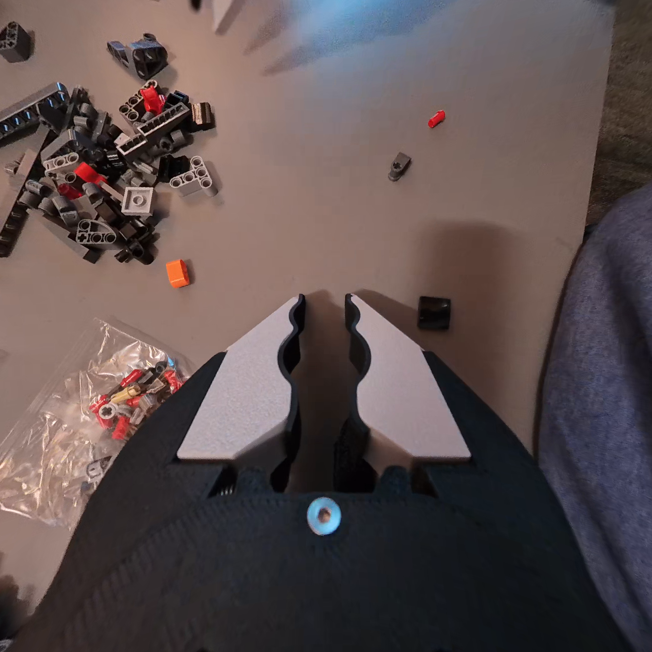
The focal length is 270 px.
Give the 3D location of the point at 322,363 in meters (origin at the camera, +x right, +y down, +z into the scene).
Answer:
(-0.002, 0.021, 0.149)

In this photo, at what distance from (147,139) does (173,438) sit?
0.181 m

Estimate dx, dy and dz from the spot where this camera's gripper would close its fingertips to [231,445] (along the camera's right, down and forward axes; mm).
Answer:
(-23, 44, -87)

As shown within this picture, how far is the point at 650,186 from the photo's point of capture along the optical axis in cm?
14.4

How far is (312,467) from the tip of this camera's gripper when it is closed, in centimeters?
8.8

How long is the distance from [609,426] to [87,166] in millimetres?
289

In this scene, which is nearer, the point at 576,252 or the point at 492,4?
the point at 576,252

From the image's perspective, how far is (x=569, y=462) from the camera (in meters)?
0.119

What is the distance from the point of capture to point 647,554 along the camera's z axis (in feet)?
0.308

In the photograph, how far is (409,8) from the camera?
193 mm

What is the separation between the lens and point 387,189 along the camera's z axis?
0.550 feet

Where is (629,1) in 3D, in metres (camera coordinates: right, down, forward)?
(1.287, -1.374, 1.159)

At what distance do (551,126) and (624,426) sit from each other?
18.0 cm

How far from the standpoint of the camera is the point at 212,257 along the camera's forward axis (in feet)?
0.530

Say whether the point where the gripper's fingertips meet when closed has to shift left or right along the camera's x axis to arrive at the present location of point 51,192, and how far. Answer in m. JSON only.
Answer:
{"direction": "left", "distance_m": 0.170}

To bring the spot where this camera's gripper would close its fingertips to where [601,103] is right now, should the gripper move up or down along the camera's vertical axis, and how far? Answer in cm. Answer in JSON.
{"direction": "up", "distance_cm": 12.7}

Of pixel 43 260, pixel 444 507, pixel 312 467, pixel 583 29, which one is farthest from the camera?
pixel 583 29

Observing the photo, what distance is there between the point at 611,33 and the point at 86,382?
395mm

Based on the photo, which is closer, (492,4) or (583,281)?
(583,281)

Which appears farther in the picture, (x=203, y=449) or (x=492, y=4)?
(x=492, y=4)

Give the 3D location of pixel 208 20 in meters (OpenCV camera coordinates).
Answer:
(-0.083, -0.217, 0.194)

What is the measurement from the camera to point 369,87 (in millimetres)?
181

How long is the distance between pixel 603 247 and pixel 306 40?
0.227 metres

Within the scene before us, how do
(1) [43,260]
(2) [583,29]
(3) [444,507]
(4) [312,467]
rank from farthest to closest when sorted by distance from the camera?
(2) [583,29] → (1) [43,260] → (4) [312,467] → (3) [444,507]

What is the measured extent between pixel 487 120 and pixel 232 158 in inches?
6.47

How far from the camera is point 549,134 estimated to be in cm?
17.2

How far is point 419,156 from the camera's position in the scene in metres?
0.171
